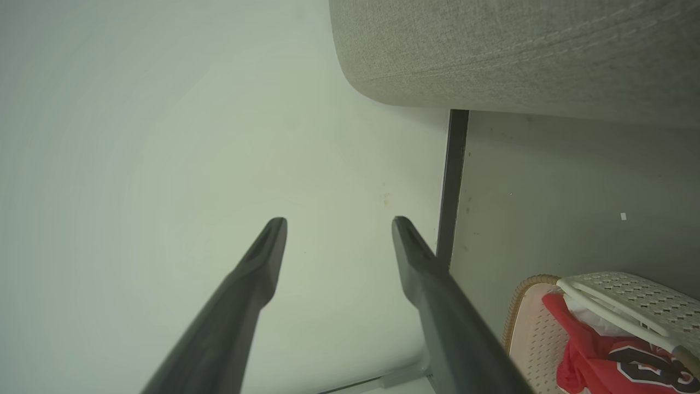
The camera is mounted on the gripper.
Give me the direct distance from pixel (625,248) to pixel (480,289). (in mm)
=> 360 millimeters
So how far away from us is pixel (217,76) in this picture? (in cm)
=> 47.0 centimeters
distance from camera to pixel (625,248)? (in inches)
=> 14.3 inches
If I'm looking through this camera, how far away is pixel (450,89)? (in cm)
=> 21.4 centimeters
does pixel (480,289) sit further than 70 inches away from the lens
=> Nope
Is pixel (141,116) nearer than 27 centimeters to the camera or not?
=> Nope
